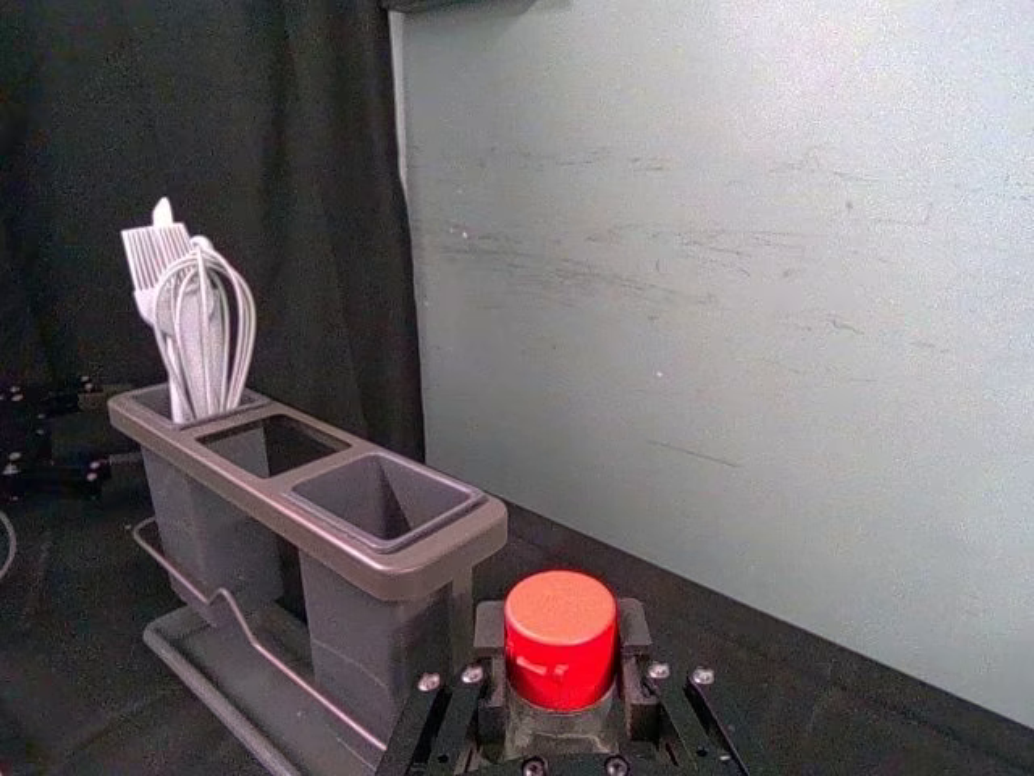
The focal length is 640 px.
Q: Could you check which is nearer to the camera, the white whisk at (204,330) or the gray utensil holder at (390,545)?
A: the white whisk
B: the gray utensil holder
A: B
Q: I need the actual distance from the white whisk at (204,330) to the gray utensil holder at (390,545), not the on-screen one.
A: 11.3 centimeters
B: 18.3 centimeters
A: B
